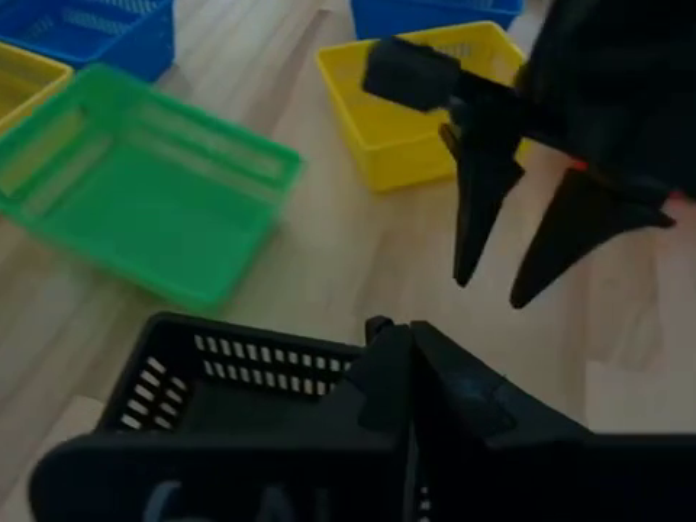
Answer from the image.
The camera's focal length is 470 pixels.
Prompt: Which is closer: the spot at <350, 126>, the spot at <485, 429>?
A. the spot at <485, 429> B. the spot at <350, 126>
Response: A

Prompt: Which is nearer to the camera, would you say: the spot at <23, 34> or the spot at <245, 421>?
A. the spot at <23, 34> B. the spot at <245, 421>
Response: B

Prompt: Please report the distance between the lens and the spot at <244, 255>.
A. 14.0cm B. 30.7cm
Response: B

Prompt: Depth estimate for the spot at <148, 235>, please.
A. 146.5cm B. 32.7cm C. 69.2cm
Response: B

